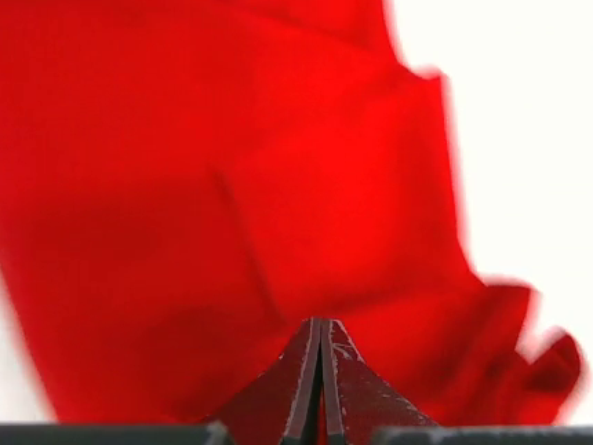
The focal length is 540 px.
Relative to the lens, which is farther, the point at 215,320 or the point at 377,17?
the point at 377,17

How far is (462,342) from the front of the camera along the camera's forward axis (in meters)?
0.213

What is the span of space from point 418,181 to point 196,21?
0.378 ft

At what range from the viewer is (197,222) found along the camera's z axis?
218 millimetres

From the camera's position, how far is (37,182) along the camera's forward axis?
21.1cm

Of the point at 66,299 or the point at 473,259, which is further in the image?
the point at 473,259

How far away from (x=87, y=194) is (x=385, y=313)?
0.127 m

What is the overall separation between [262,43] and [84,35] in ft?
0.234

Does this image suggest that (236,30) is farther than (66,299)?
Yes

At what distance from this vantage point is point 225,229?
218 mm

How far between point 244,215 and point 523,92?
147 mm

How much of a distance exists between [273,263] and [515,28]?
16.6 cm

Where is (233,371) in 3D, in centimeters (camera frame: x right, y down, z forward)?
(-2.6, 5.9, 20.7)

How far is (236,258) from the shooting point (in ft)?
0.710

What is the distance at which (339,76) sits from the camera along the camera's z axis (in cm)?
23.2

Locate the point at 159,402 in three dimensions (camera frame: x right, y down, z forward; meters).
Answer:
(-0.054, 0.070, 0.203)

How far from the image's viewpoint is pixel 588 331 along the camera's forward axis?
23.7 cm

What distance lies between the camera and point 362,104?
0.230 metres

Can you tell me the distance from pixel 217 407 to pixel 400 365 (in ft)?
0.243

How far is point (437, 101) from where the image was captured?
23.5 centimetres

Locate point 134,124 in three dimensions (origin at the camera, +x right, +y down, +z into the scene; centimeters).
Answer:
(-6.6, -3.9, 22.2)
